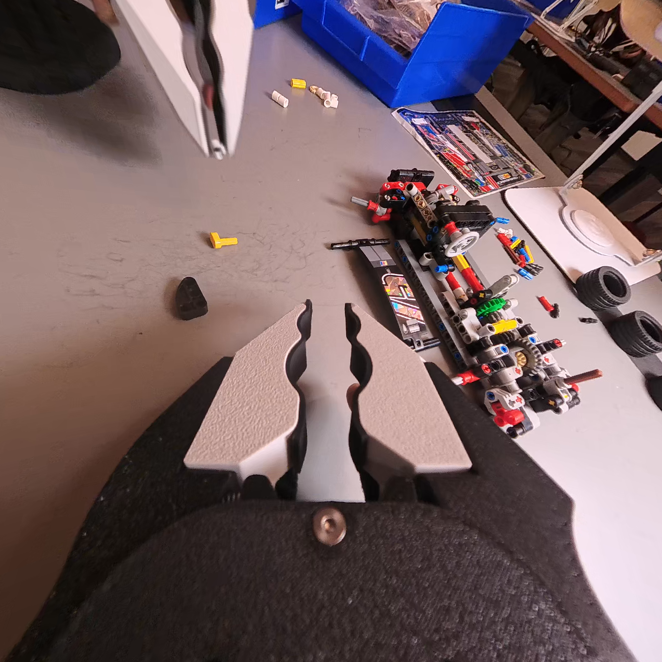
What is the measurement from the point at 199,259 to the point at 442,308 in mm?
177

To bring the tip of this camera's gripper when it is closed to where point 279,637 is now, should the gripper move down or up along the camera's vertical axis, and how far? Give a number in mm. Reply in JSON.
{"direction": "down", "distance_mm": 56}

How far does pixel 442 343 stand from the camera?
0.696 ft

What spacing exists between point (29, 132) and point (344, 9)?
0.363m

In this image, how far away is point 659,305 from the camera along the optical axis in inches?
13.43

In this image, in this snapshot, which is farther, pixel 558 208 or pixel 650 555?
pixel 558 208

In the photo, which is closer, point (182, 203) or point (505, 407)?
point (505, 407)

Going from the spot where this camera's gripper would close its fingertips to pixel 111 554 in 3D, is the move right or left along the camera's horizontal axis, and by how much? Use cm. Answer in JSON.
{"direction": "left", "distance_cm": 3.9}

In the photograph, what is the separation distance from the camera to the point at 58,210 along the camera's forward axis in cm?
16.9

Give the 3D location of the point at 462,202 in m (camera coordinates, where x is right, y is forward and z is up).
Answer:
(0.147, 0.311, 0.143)

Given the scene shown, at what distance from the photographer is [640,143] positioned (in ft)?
8.702

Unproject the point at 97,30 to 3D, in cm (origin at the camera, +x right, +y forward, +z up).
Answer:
(-19.4, 23.1, 25.0)

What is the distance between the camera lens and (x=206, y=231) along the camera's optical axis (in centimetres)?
19.4

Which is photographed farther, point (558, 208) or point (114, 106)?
point (558, 208)

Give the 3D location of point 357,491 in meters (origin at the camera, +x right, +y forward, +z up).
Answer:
(0.014, 0.147, -0.085)

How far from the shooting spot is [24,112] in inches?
7.63

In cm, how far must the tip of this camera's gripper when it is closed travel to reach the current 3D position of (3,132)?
24.5

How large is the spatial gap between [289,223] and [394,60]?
268mm

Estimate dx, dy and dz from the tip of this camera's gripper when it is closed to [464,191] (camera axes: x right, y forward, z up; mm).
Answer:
(157, 175, 150)

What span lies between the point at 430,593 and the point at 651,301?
489 millimetres

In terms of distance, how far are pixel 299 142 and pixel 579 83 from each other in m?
1.734

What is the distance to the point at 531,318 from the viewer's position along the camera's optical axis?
10.09 inches

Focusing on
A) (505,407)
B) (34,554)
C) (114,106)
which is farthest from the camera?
(114,106)

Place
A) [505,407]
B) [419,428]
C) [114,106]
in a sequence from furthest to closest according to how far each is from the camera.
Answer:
1. [114,106]
2. [505,407]
3. [419,428]

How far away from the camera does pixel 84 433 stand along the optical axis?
0.125 m

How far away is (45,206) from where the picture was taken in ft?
0.550
